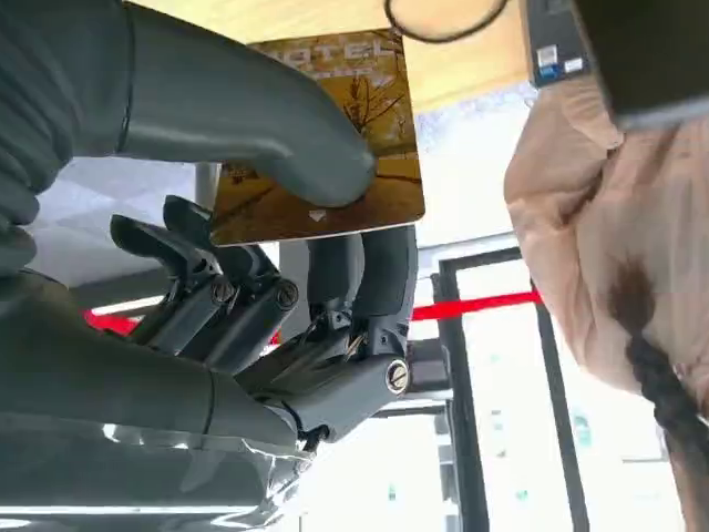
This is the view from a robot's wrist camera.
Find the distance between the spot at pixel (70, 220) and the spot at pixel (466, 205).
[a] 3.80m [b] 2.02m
b
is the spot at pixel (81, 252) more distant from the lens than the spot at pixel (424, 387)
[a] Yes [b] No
a
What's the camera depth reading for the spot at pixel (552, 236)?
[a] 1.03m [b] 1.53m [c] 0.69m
c
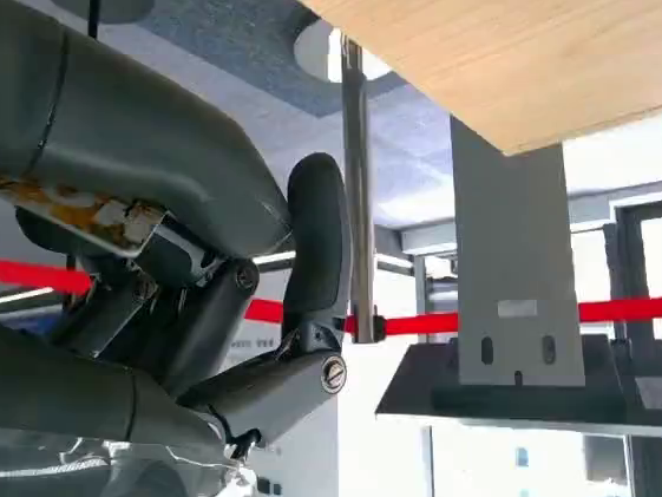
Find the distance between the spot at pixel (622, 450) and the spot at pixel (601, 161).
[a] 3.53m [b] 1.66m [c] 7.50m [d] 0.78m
b
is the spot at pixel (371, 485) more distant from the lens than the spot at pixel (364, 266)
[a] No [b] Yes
b
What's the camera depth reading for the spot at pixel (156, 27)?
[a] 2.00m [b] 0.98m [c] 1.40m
c
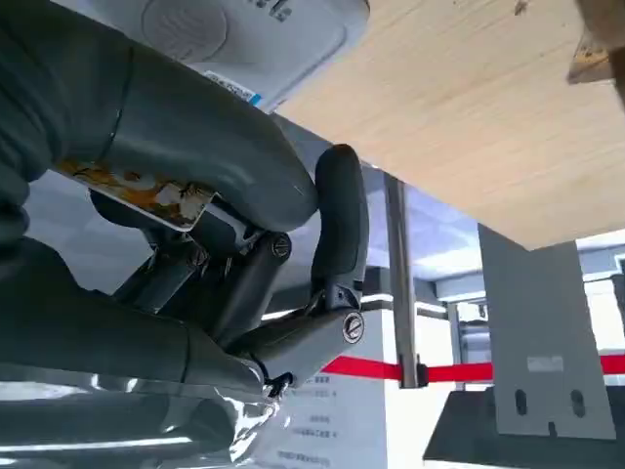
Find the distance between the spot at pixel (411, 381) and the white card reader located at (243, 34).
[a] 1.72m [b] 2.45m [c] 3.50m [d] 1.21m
d
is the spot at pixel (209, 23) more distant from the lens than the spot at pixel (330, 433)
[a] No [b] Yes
a
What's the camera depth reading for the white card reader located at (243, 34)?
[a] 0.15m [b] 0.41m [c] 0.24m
a
